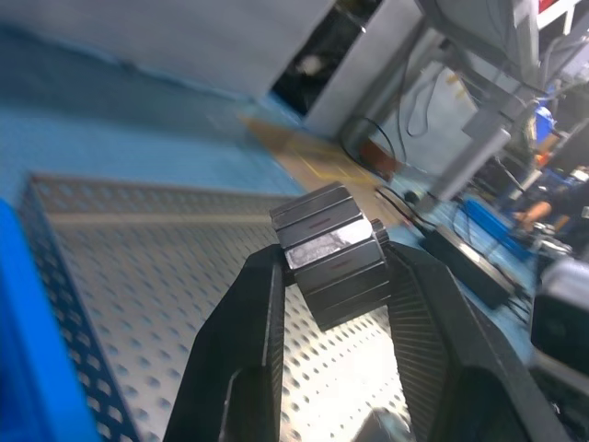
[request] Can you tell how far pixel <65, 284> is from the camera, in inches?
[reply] 8.3 in or so.
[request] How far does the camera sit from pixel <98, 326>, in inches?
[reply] Depth: 8.6 in.
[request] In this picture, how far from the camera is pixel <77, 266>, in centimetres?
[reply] The camera is 24.3 cm from pixel <77, 266>.
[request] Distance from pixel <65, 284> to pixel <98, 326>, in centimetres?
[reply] It's about 3.2 cm.
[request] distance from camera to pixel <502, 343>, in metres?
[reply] Somewhere near 0.061 m.
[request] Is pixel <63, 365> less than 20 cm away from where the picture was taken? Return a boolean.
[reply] true
